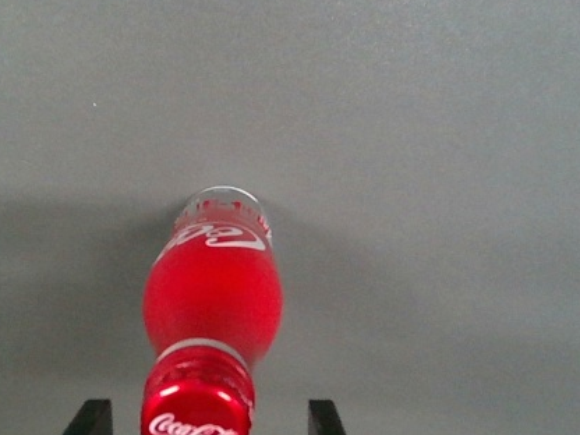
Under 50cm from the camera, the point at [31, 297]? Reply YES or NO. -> YES
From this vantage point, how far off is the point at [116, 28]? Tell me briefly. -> Its depth is about 27.2cm.
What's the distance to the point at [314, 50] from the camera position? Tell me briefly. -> It's roughly 28.5cm from the lens.
